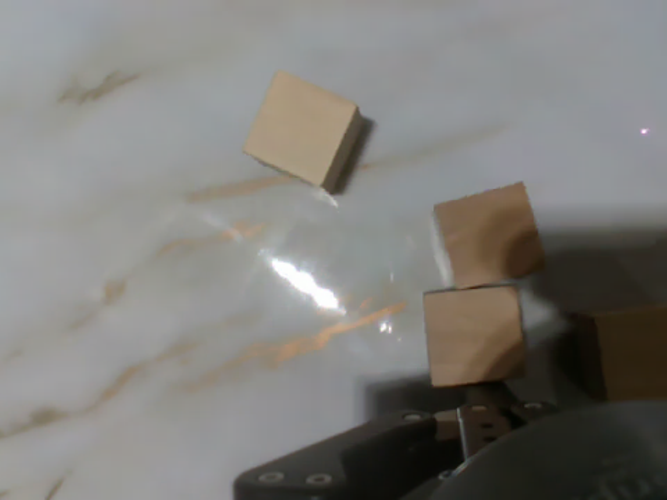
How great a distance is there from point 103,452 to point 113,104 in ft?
0.431

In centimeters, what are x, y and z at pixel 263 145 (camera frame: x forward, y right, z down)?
(21.0, -2.3, -3.5)

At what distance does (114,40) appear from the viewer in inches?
9.77

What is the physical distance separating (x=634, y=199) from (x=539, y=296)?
4.9cm

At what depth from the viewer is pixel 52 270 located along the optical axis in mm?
247

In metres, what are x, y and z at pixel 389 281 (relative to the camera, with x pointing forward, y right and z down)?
(0.233, 0.021, 0.012)

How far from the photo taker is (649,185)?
224 millimetres

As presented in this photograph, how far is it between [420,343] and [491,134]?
82mm

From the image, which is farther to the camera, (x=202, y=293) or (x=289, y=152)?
(x=202, y=293)

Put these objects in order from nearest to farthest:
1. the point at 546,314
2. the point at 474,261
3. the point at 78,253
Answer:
the point at 474,261 < the point at 546,314 < the point at 78,253

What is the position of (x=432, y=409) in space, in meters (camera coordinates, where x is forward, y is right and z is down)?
(0.230, 0.037, 0.059)

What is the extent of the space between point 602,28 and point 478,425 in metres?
0.166

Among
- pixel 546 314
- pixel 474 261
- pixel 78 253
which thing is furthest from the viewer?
pixel 78 253

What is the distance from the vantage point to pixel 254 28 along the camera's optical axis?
242mm

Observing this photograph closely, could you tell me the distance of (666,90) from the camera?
0.735ft

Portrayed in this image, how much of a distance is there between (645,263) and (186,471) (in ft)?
0.610

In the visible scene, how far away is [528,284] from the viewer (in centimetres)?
22.7

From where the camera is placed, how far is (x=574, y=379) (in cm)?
22.4

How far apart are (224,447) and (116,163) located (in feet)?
0.378

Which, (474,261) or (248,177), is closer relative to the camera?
(474,261)

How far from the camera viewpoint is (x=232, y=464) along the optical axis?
237 millimetres

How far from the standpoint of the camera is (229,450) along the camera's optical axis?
0.238m

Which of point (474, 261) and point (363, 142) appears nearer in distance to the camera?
point (474, 261)
